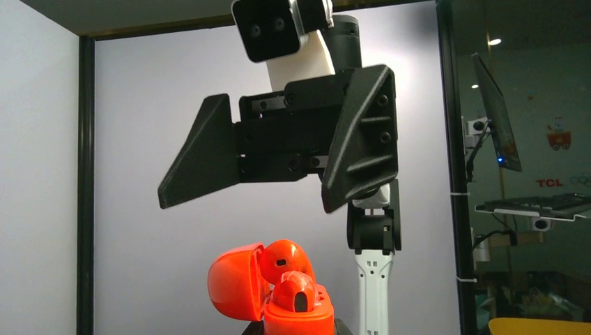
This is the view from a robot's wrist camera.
Q: Depth reading at pixel (277, 266)? Answer in a sentence.
A: The estimated depth of pixel (277, 266) from the camera is 8.6 cm.
Q: Say the depth of pixel (308, 21). Answer in a sentence.
A: Measured from the camera, pixel (308, 21) is 19.6 cm away.
Q: Next, the distance between pixel (182, 107) and pixel (274, 252). Answer in a sentence.
A: The segment joining pixel (182, 107) and pixel (274, 252) has a length of 87.2 cm.
Q: Is pixel (269, 291) or is pixel (564, 31) the farther one from the camera? Answer in a sentence.
A: Of pixel (269, 291) and pixel (564, 31), the more distant from the viewpoint is pixel (564, 31).
Q: Estimate how far from the lens pixel (182, 107) is. Answer in a sentence.
A: The range from the camera to pixel (182, 107) is 87.2 cm.
Q: Range to pixel (274, 252)? Answer in a sentence.
A: The distance between the camera and pixel (274, 252) comes out to 9.0 cm.
Q: What's the camera's distance to pixel (518, 70)? Answer in a sentence.
A: In this image, the depth of pixel (518, 70) is roughly 238.4 cm.
